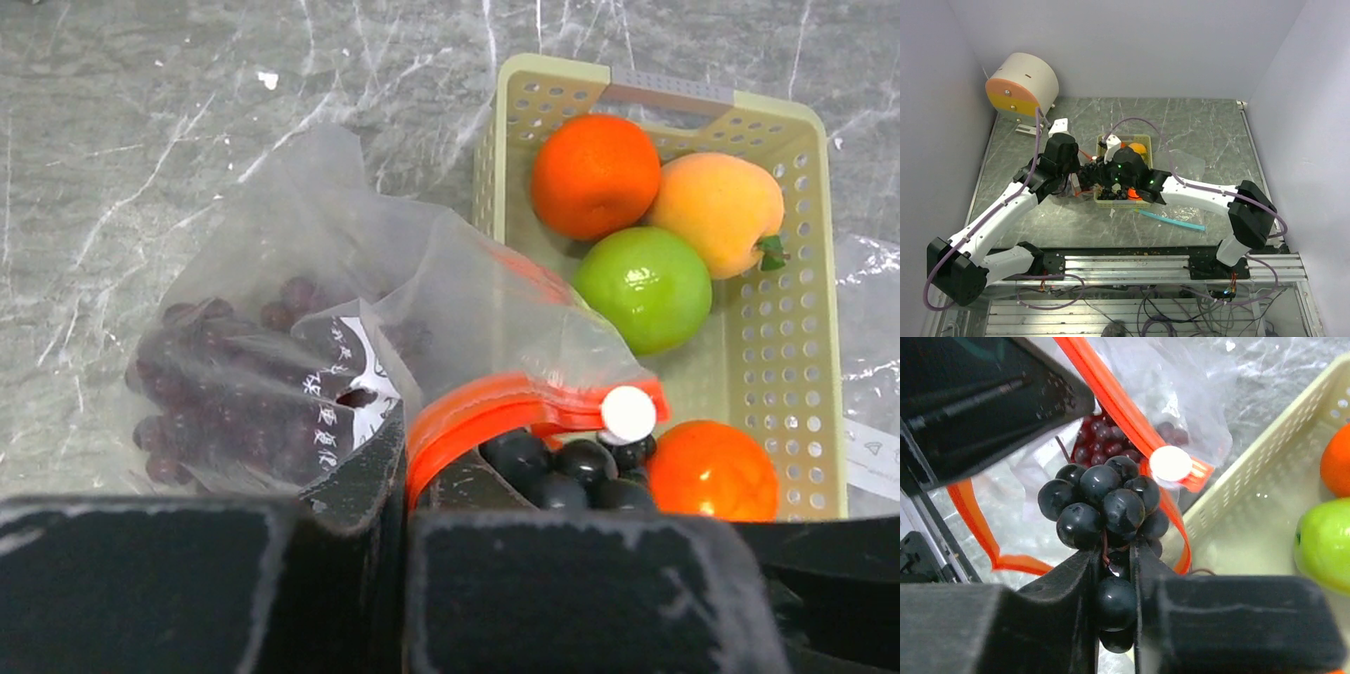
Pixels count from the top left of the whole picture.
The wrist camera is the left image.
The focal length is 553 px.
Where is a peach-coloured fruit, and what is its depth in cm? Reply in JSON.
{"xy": [717, 211], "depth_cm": 32.0}
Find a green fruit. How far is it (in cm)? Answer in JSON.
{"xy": [647, 288], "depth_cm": 30.5}
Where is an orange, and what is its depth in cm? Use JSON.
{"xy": [711, 471], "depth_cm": 32.1}
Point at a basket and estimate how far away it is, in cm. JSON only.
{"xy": [633, 92], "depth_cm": 30.6}
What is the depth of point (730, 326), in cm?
39.0
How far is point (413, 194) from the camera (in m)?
0.353
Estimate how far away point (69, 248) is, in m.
0.305
